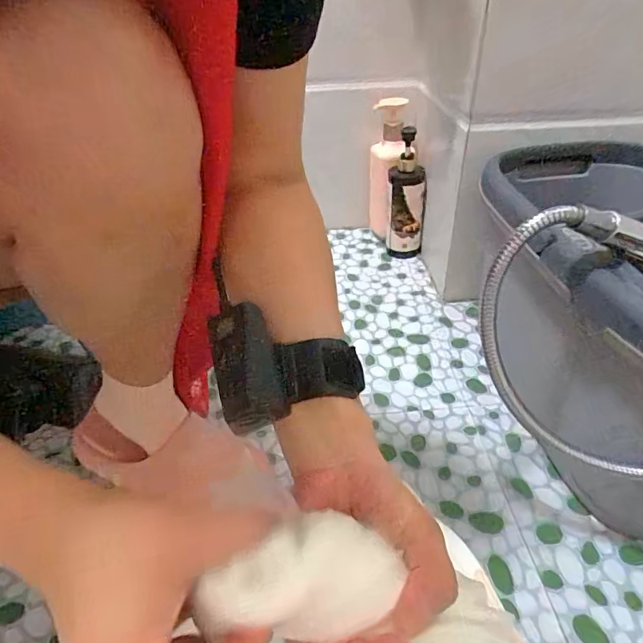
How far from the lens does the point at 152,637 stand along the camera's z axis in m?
0.163

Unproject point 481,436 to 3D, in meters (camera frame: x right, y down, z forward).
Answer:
(0.198, 0.141, 0.582)

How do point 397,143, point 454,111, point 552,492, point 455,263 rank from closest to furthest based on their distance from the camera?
point 552,492 → point 454,111 → point 455,263 → point 397,143

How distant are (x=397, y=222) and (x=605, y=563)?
1.986 ft

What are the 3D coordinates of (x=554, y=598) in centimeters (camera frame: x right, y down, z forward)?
(21.7, 25.8, 43.9)

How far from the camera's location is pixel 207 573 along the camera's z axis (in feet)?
0.583

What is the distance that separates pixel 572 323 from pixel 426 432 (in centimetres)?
23.0

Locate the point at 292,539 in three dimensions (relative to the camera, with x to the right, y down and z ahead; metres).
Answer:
(-0.012, 0.086, 0.187)

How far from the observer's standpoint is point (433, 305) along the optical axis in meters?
0.794

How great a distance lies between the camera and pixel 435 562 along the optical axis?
21.7cm

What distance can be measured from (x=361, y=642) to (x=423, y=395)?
0.463 metres

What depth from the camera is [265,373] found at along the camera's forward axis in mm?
260

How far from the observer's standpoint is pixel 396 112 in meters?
0.842

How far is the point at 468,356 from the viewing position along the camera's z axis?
2.299 ft

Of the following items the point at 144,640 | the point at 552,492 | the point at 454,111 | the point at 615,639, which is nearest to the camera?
the point at 144,640

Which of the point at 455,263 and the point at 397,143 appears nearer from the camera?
the point at 455,263

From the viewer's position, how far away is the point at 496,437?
581 mm

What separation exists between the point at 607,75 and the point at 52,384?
29.97 inches

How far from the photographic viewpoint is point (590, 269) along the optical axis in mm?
417

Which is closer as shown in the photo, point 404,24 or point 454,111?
point 454,111

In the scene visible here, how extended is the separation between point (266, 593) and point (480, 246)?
62.3 centimetres

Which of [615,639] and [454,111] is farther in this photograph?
[454,111]

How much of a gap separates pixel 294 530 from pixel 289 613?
3.1 cm
